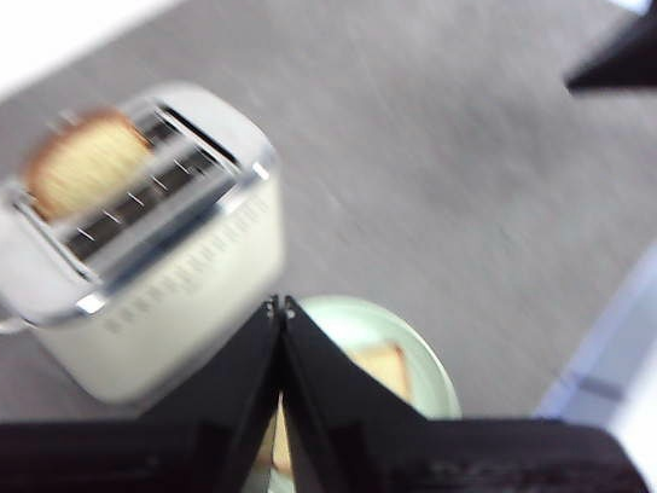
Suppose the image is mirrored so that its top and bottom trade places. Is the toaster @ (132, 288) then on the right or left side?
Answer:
left
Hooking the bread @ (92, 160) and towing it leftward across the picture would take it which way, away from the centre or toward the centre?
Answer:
away from the centre
